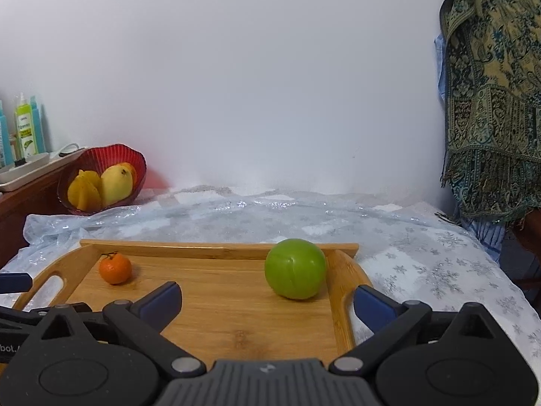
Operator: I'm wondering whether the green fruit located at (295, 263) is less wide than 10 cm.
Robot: yep
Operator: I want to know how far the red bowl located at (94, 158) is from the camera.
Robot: Along the camera's viewing axis, the red bowl located at (94, 158) is 60.0 cm out.
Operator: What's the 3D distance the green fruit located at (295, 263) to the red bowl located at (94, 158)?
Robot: Measured point to point, the green fruit located at (295, 263) and the red bowl located at (94, 158) are 61.8 cm apart.
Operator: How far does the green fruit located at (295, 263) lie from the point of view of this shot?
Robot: Measured from the camera, the green fruit located at (295, 263) is 24.7 cm away.
